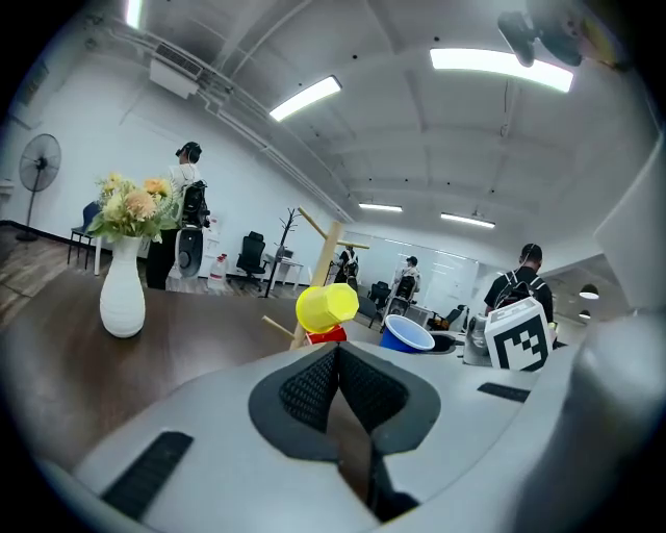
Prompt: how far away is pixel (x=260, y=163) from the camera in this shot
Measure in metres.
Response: The camera is 2.79 m from pixel (x=260, y=163).

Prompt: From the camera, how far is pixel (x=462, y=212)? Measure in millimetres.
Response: 3605 mm or so.

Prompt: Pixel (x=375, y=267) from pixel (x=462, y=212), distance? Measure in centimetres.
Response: 305 cm or so.

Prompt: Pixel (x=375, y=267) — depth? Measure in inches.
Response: It's roughly 187 in from the lens.

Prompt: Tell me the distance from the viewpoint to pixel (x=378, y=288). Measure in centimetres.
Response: The camera is 404 cm from pixel (x=378, y=288).

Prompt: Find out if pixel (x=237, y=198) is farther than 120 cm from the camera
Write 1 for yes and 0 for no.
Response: 1

